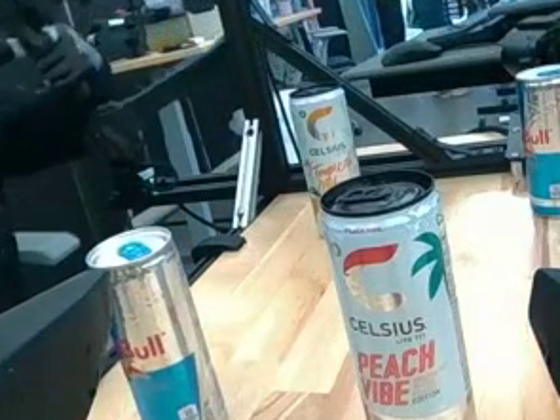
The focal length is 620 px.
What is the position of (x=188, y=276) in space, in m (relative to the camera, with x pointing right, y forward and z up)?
(-0.097, 0.659, -0.070)

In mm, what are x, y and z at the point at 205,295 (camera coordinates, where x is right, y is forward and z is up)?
(-72, 602, -82)

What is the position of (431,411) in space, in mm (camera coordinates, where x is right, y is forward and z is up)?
(74, 305, -98)

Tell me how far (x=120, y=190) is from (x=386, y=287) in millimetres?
712

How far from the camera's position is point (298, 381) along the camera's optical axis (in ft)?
1.432

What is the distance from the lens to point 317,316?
0.513 metres

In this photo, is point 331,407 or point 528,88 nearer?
point 331,407

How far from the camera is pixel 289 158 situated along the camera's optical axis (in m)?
0.844

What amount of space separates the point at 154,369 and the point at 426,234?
0.188 metres

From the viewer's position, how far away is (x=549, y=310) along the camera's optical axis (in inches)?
4.07

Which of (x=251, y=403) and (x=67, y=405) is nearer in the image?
(x=67, y=405)

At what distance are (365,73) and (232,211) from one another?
0.558 m

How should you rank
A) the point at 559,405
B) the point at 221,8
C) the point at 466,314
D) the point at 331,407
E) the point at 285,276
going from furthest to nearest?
the point at 221,8, the point at 285,276, the point at 466,314, the point at 331,407, the point at 559,405

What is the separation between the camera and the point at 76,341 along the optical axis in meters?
0.090

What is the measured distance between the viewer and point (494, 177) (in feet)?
2.354

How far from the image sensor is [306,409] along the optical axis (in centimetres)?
40.6

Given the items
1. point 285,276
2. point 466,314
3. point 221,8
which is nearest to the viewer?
point 466,314

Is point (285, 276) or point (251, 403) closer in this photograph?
point (251, 403)

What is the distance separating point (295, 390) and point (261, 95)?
1.486ft

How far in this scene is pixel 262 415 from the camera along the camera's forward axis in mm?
410

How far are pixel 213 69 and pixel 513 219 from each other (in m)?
0.414

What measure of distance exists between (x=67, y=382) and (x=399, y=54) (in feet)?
4.074

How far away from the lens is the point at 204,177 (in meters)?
0.911
